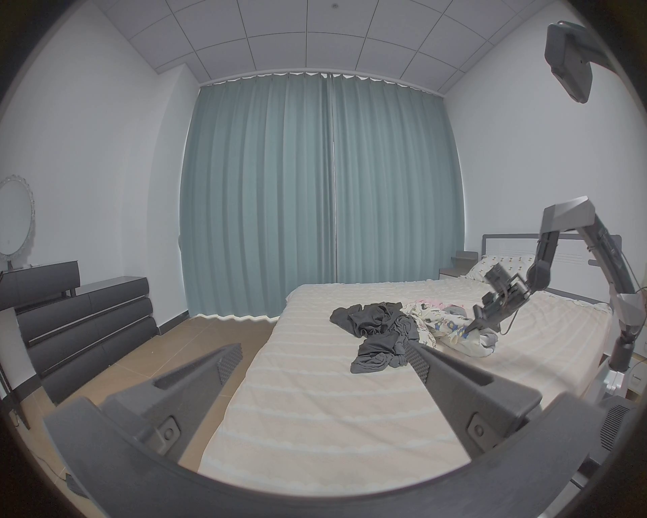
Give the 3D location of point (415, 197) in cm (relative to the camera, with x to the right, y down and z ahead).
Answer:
(102.5, -67.9, 172.2)

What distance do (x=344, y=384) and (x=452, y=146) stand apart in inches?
107.29

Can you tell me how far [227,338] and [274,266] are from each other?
800 millimetres

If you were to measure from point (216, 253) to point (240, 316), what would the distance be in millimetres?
715

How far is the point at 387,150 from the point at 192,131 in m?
2.25

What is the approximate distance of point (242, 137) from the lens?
1523 millimetres

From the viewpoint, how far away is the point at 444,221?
5.853 ft

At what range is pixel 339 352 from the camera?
54.0 cm

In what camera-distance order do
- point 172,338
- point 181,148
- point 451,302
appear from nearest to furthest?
point 451,302 → point 172,338 → point 181,148

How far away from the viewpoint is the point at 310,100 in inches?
60.20

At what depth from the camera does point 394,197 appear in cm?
170.8

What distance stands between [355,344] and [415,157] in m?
2.05

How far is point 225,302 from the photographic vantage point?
5.637 feet

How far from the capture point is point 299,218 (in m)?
1.67

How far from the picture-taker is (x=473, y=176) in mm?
1527

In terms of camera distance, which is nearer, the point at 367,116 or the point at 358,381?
the point at 358,381

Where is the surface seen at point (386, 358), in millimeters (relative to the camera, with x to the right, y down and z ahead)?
(187, 292, 449)

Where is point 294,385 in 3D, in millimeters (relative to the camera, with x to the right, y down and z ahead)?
(-72, 332, 392)

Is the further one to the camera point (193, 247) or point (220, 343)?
point (193, 247)

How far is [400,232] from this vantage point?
68.83 inches

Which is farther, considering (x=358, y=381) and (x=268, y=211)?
(x=268, y=211)

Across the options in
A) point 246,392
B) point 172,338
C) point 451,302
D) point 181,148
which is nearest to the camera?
point 246,392

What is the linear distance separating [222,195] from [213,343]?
4.613ft
